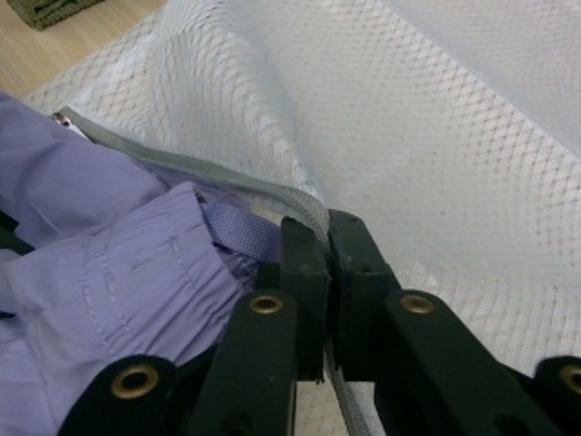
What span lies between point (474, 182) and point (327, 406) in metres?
0.143

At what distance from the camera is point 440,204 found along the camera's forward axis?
0.217 m

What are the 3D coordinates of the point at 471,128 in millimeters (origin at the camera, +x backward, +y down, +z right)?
(-231, -52, 105)

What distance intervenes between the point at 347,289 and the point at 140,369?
0.040 meters

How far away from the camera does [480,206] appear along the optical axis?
0.716 ft

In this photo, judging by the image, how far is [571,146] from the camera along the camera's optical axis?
0.764 ft

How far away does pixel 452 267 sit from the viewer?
0.653 feet

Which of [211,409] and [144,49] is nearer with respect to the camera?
[211,409]

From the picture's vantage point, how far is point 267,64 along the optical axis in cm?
22.9

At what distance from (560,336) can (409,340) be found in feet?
0.559

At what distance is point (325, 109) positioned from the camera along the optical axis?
23.1cm

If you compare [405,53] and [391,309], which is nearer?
[391,309]

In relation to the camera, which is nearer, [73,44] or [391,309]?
[391,309]

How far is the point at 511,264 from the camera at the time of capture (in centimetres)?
20.6

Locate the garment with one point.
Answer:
(82, 273)

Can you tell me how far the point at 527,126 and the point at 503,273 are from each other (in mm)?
89

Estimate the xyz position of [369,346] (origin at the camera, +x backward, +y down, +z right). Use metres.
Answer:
(-0.078, 0.025, 0.016)

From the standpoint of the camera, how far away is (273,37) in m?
0.241
